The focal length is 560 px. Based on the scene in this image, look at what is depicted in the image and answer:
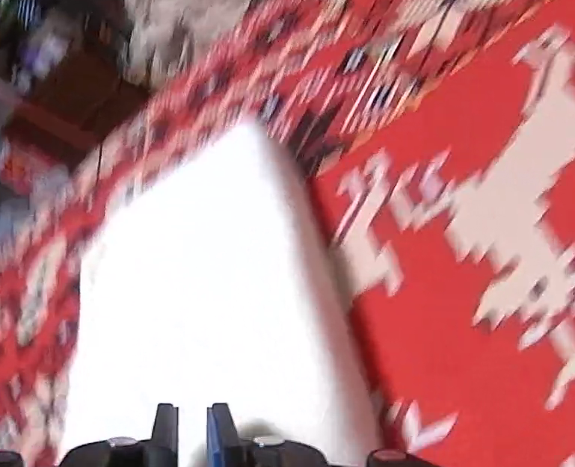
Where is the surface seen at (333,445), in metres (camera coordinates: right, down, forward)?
(0.015, 0.063, 0.158)

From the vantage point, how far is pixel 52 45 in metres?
1.703

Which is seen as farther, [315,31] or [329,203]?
[315,31]

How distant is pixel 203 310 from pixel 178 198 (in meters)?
0.085

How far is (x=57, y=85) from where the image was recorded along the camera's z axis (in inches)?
68.19

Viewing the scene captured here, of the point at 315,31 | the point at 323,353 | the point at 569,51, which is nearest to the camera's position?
the point at 323,353

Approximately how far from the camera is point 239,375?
186mm

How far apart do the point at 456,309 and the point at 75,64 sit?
1.788 m

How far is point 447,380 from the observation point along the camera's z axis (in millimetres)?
177

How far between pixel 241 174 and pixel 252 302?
0.082m

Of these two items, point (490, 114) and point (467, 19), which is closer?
point (490, 114)

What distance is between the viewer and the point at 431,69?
0.283 meters

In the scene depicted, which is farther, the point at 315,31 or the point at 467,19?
the point at 315,31

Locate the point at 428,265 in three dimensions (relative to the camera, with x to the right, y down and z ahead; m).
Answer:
(0.055, 0.012, 0.211)

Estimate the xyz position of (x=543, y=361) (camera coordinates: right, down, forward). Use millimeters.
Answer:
(81, 37, 157)

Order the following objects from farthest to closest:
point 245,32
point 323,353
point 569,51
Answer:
point 245,32 > point 569,51 > point 323,353

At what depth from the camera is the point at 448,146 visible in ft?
0.796

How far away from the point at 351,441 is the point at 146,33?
1.045 meters

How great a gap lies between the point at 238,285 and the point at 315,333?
4.2 centimetres

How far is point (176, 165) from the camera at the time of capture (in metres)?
0.439

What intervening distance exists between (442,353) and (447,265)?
0.118 ft

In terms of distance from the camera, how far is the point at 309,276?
21.6cm

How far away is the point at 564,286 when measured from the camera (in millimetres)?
166
